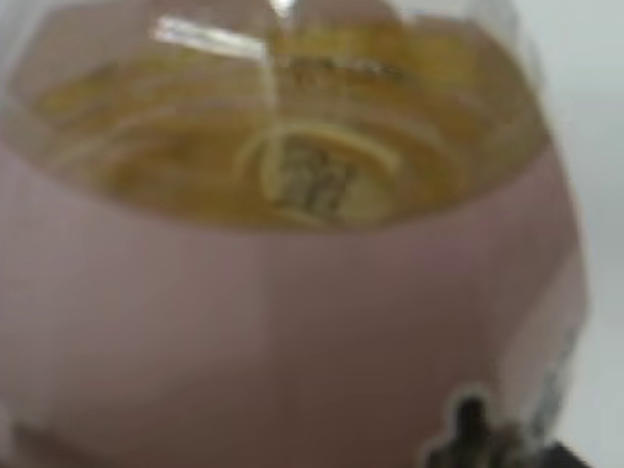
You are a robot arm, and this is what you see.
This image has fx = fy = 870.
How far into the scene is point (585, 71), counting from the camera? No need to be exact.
43 centimeters or so.
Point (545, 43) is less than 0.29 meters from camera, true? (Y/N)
N
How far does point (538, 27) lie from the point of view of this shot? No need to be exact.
Depth: 47 centimeters.
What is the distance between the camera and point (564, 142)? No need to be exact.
Maybe 39 centimeters.
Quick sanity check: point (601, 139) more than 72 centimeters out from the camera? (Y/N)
N
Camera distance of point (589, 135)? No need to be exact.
Point (589, 135) sits about 39 centimeters away.
